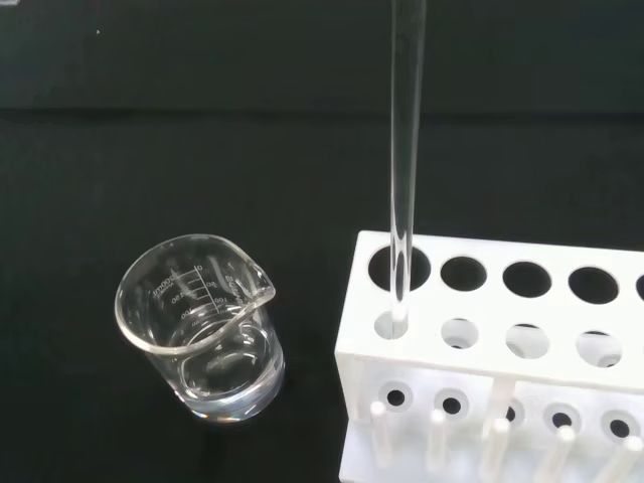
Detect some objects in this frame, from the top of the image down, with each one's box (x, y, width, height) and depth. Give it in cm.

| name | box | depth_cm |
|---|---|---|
| white test tube rack | [335, 232, 309, 251] | 26.1 |
| clear glass beaker | [115, 234, 169, 189] | 35.2 |

